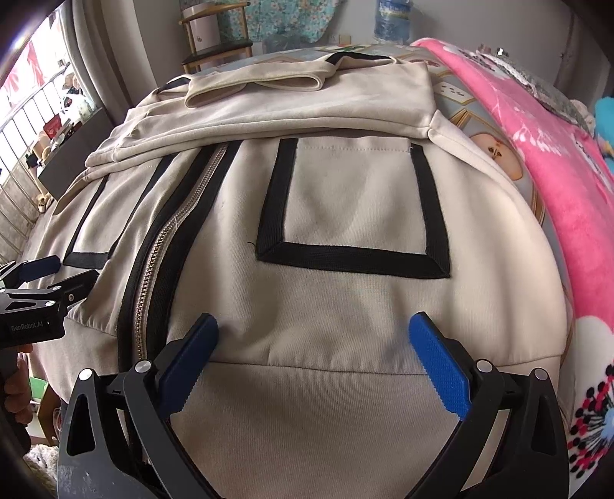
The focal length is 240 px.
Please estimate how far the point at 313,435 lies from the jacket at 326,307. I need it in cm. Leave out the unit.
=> 6.2
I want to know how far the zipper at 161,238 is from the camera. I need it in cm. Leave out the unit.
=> 12.3
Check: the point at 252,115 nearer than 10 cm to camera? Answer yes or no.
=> No.
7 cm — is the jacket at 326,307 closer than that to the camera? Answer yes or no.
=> No.
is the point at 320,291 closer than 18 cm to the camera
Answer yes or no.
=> Yes.
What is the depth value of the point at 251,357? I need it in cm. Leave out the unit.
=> 9.6
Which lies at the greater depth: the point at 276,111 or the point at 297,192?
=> point at 276,111
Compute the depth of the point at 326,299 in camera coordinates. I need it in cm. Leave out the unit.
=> 11.4
